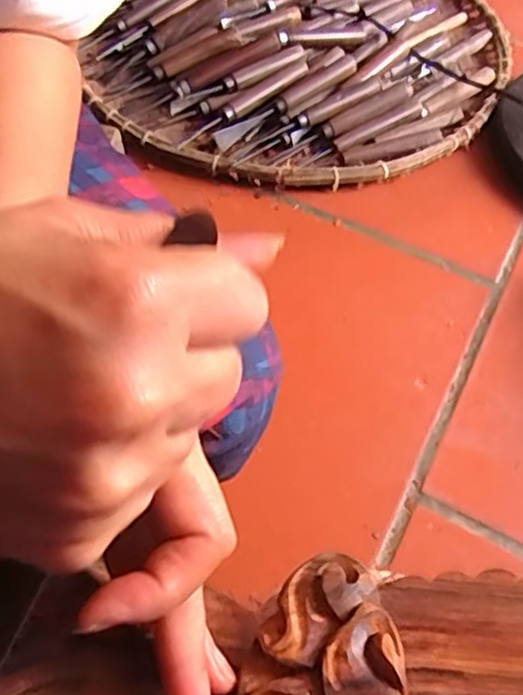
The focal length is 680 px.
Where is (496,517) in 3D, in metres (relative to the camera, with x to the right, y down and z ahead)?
(0.168, 0.121, 0.489)

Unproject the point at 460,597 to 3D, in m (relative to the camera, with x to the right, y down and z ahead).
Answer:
(0.069, 0.087, 0.238)

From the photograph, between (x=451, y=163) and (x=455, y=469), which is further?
(x=451, y=163)

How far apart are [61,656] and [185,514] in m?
0.068

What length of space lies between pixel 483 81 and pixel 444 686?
70.6 cm

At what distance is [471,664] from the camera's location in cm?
21.8

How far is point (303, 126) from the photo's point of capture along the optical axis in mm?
677

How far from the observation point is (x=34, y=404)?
0.132m

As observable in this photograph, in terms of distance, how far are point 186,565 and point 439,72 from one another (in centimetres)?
72.3

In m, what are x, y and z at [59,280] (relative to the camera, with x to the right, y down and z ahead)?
(-0.040, -0.013, 0.134)

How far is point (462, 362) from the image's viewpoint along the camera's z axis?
0.562 meters

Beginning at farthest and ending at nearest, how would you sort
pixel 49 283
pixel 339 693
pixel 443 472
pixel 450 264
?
pixel 450 264 > pixel 443 472 > pixel 339 693 > pixel 49 283

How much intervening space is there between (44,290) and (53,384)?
19 millimetres

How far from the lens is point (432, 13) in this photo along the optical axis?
86.9cm

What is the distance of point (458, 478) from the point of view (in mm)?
504

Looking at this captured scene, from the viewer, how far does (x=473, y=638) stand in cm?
22.6

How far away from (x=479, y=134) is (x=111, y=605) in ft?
2.175

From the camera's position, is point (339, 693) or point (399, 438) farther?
point (399, 438)

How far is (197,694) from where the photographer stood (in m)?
0.196

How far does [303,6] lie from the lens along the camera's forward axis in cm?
83.3

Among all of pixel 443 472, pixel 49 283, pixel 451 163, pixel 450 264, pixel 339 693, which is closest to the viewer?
pixel 49 283

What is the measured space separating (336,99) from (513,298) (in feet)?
0.883
